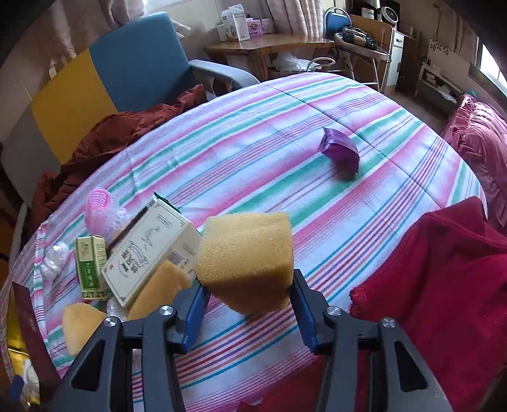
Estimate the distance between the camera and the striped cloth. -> About 25.6 centimeters.
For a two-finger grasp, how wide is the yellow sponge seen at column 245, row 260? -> About 5.0 centimeters, judging by the image.
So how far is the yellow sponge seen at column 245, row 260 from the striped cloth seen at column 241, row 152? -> About 19.8 centimeters.
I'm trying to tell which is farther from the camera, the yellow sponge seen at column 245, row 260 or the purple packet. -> The farther one is the purple packet.
